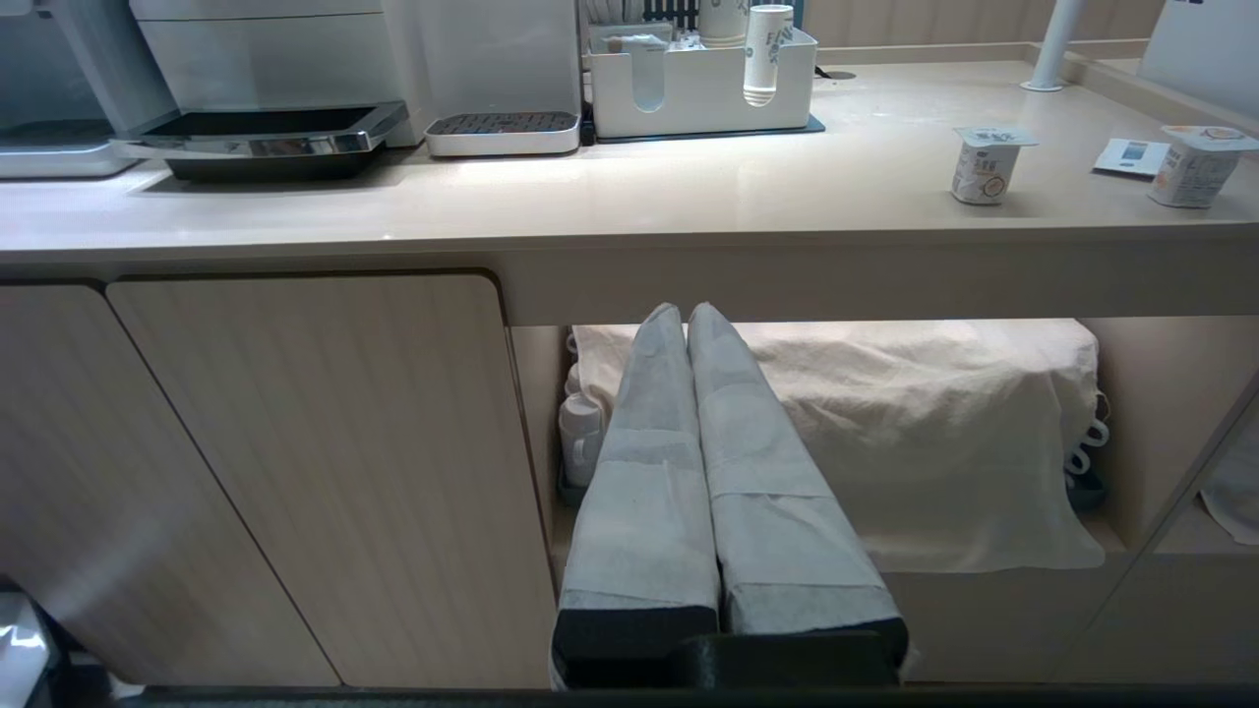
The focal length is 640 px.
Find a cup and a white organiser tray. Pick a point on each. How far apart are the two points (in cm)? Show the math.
Cup: pixel (762, 32), depth ≈ 76.8 cm
White organiser tray: pixel (705, 106), depth ≈ 80.2 cm
Offset in the image plane ≈ 10.0 cm
Depth offset = 80.2 - 76.8 = 3.4 cm
Straight-line distance = √(offset in the image plane² + depth offset²) = √(10.0² + 3.4²) = 10.6 cm
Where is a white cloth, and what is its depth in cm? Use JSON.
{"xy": [937, 406], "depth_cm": 86.5}
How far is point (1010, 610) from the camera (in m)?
0.95
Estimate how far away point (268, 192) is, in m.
0.72
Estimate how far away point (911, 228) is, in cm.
58.6
